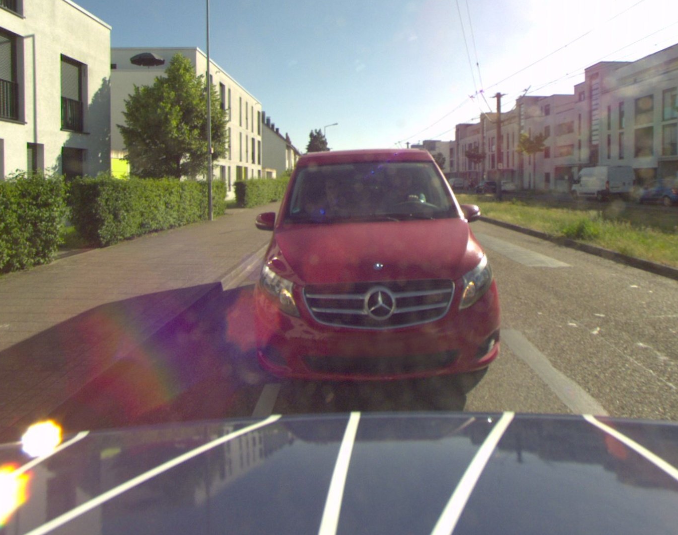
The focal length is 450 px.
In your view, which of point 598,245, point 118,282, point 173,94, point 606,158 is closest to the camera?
point 118,282

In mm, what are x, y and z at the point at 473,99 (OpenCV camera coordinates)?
(8989, -11157, 28407)

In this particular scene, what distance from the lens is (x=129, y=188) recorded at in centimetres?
1068

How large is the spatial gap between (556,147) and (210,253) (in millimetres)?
56845

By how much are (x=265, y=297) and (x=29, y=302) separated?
464 centimetres

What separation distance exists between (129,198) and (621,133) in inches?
1730

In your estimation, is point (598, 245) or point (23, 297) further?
point (598, 245)

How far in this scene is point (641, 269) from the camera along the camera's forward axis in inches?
283

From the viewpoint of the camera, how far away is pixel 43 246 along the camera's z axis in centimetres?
778

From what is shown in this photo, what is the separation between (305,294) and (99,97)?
15.9 metres

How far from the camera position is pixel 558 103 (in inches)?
2136

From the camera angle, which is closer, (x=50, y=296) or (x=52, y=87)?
(x=50, y=296)

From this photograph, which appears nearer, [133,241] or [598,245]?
[598,245]

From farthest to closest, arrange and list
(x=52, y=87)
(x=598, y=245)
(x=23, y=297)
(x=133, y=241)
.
(x=52, y=87), (x=133, y=241), (x=598, y=245), (x=23, y=297)

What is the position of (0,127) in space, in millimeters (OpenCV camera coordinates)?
(-8501, -3580, 11315)

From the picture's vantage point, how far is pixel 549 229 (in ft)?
37.2

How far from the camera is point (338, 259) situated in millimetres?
3439

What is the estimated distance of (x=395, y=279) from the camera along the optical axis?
10.6 ft

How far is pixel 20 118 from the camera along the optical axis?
39.3 feet

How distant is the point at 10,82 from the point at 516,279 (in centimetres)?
1330

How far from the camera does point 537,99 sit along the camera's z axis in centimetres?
5894

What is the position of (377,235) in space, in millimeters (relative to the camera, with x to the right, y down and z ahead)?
(339, -295, 3875)

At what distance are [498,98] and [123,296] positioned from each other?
91.0 feet
